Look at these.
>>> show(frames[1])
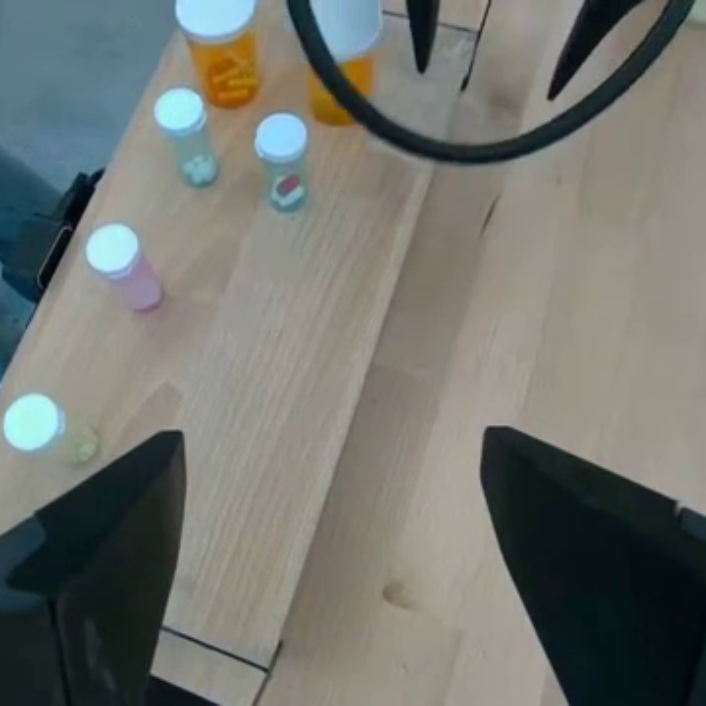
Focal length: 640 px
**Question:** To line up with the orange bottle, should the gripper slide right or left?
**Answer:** left

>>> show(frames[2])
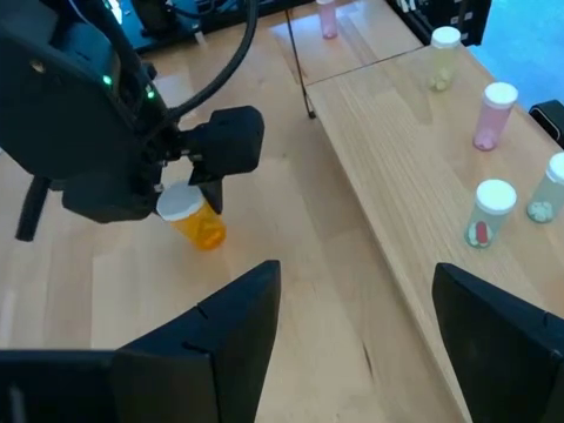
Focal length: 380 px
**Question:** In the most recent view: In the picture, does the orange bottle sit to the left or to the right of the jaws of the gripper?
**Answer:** left

